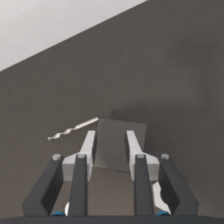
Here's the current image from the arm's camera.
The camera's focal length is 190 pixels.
(1) Between the cube at (115, 144) and the point at (189, 136), which is at greater depth?
Solution: I'd go with the point at (189, 136).
(2) Which sits closer to the camera, the point at (195, 158) or the point at (163, 64), in this frame?
Solution: The point at (195, 158) is nearer.
(3) I want to know how far the point at (163, 64) is from the cube at (115, 144). Roughly is fine.
Solution: My estimate is 6 inches.
(4) How far away from the viewer does the point at (207, 175) sit? Roughly is fine.
Solution: About 9 inches from the camera.
